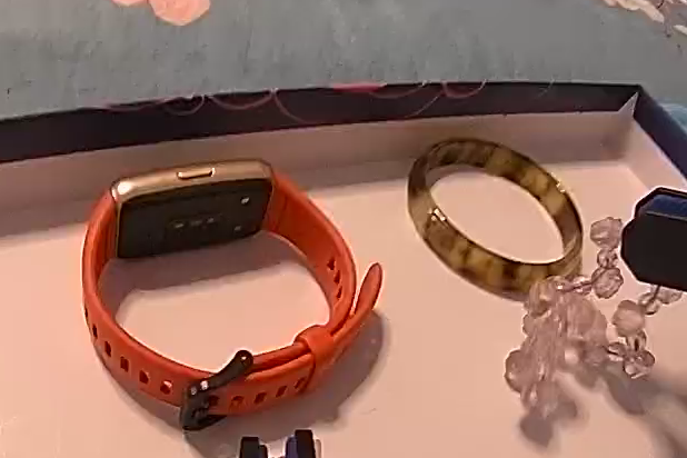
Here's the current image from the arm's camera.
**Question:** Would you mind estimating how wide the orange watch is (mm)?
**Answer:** 65

